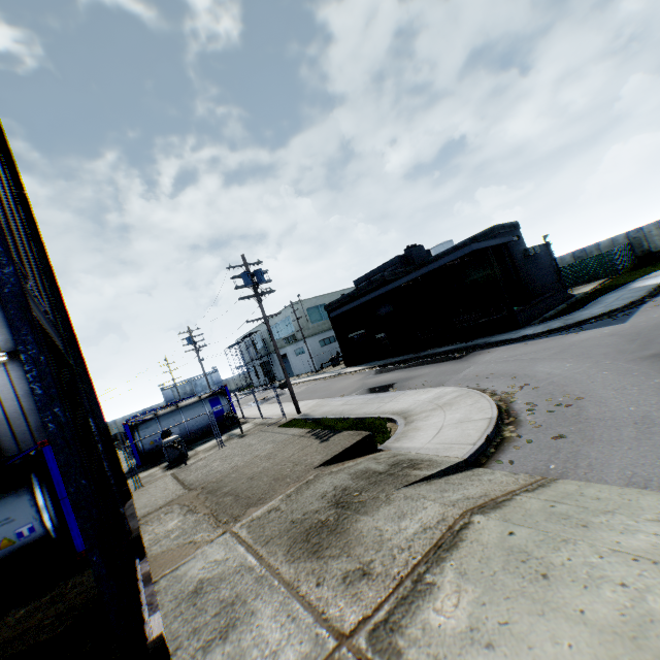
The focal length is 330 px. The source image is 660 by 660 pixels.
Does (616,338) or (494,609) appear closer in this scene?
(494,609)

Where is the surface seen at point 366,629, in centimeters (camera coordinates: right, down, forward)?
(38, 307, 339)

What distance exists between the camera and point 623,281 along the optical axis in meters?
25.3

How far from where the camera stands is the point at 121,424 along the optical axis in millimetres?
60500

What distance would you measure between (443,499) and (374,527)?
1.17 m

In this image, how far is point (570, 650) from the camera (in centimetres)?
257

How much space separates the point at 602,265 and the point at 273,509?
37237mm

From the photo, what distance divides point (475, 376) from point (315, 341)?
107 feet

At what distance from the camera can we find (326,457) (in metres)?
8.87

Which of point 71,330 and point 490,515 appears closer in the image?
point 490,515

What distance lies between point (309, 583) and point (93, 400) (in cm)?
1114

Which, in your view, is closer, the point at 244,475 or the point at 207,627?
the point at 207,627

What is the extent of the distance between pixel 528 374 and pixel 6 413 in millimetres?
17481

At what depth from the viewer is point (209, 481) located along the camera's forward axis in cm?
1063

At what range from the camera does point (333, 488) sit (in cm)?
687

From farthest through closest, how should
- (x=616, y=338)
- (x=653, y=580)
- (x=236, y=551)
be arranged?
(x=616, y=338) → (x=236, y=551) → (x=653, y=580)

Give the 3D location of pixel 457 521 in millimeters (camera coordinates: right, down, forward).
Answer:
(1737, 2609, 4500)

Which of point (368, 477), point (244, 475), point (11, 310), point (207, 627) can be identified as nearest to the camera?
point (11, 310)

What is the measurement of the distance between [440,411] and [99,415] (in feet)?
39.4

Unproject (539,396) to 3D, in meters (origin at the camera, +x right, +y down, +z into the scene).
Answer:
(6.07, 1.92, 9.54)

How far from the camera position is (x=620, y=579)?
2.97 meters

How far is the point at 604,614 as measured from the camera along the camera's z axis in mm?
2734

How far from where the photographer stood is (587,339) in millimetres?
13523
